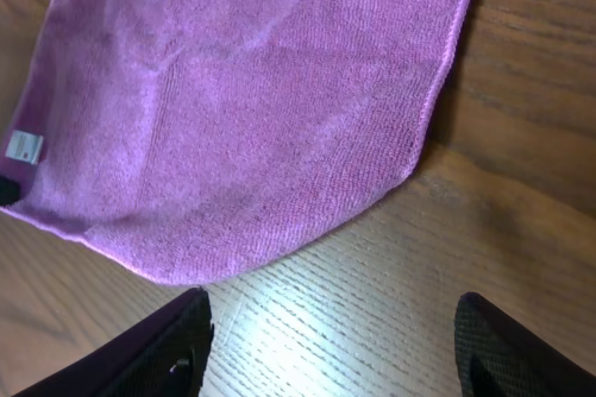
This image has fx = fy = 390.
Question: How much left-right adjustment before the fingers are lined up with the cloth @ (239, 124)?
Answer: Left 52 millimeters

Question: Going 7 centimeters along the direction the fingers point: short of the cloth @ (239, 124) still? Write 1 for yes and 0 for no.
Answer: 1

